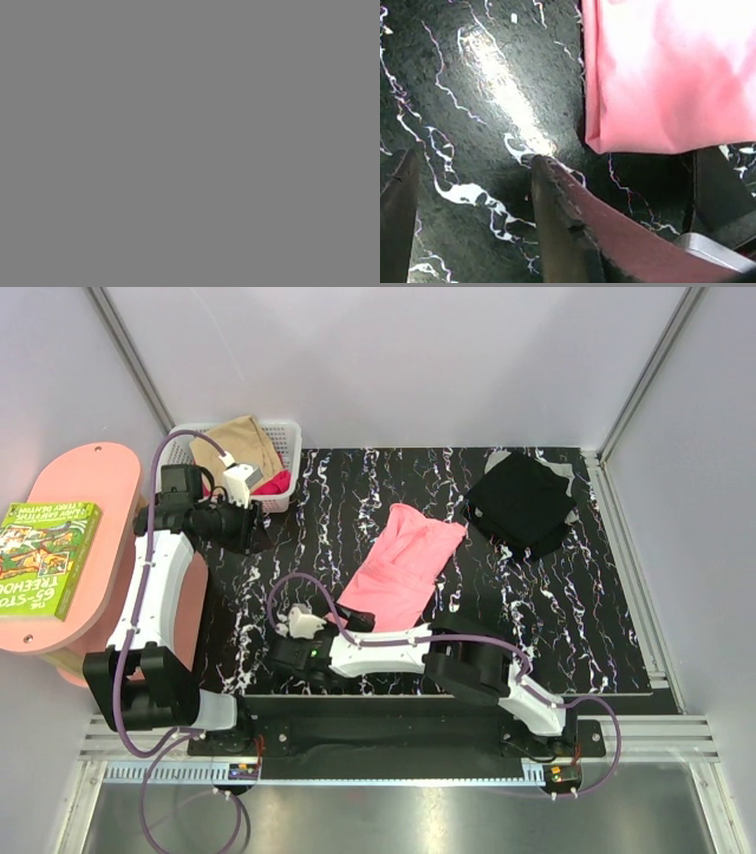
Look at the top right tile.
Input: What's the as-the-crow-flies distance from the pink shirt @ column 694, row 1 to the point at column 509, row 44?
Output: About 13.4cm.
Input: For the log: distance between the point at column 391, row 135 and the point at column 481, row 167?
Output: 6.4cm or so.
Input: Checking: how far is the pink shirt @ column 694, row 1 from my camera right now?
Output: Somewhere near 37.6cm.
